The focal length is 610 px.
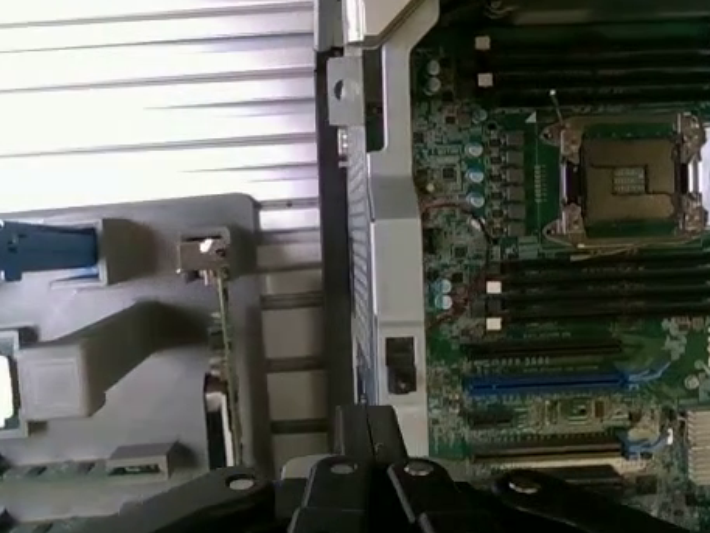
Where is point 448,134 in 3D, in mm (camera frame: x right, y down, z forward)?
(54, -77, 360)

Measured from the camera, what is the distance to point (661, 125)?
0.365 m

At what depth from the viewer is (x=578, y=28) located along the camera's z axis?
1.181ft

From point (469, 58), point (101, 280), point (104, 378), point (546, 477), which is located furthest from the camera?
point (469, 58)

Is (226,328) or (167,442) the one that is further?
(167,442)

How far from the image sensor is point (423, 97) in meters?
0.357

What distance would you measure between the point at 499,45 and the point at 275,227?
0.555ft

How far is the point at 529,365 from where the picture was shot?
1.218 feet

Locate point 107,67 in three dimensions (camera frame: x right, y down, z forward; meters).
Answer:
(-0.150, -0.120, 0.357)

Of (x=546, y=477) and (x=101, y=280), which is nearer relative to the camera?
(x=546, y=477)

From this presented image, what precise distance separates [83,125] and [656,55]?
0.343 metres

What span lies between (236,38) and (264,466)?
26.3 centimetres

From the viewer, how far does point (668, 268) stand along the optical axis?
0.371m

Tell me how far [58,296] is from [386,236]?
0.792 ft

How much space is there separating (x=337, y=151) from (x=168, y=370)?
16.5 cm

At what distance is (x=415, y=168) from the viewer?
35.9 centimetres

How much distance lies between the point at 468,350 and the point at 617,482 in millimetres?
121

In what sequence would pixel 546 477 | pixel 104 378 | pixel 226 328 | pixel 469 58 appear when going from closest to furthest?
pixel 546 477 < pixel 104 378 < pixel 226 328 < pixel 469 58

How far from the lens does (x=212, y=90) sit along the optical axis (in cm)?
36.2

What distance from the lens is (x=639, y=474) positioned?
378 millimetres

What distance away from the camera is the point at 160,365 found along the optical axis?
36.4 centimetres

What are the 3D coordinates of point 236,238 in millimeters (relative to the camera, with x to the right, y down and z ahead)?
(-72, -17, 367)

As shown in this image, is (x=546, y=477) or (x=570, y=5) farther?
(x=570, y=5)
